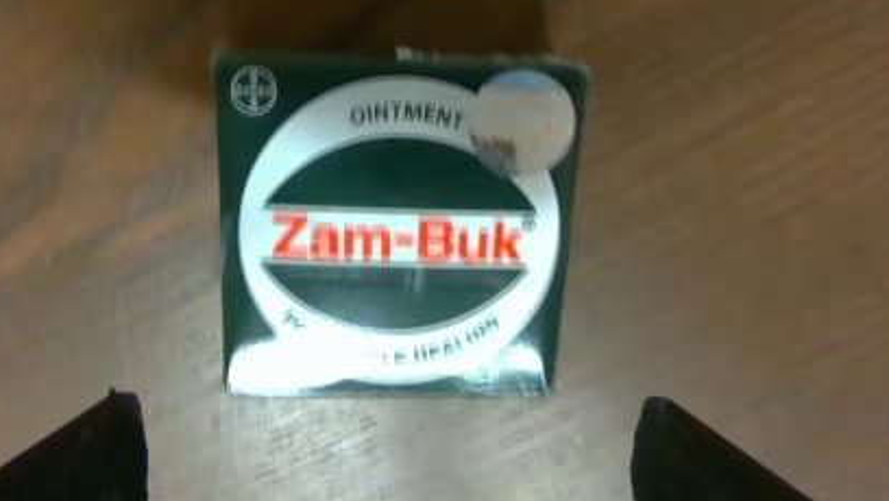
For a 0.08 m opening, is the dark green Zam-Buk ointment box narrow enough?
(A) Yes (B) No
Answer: (A) Yes
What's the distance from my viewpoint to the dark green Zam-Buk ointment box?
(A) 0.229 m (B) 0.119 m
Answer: (B) 0.119 m
